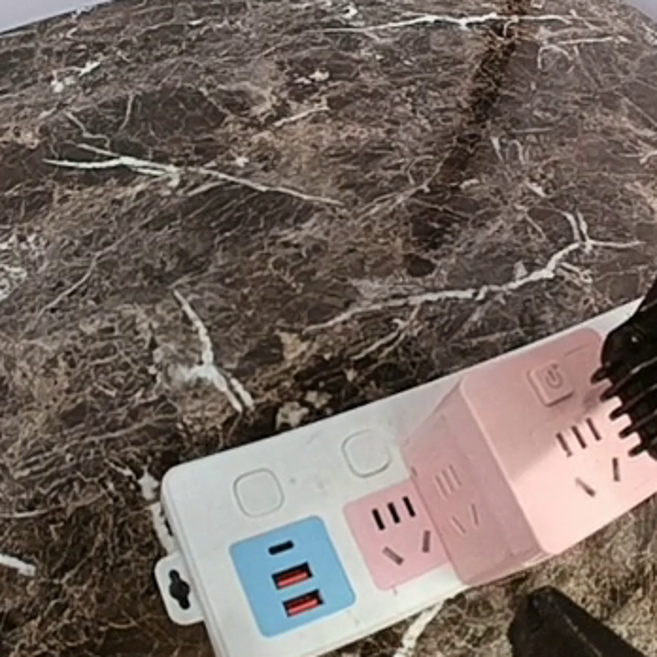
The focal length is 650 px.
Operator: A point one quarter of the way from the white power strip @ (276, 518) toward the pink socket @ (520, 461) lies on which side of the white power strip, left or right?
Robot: Right
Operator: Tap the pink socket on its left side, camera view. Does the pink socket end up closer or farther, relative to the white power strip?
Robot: Farther
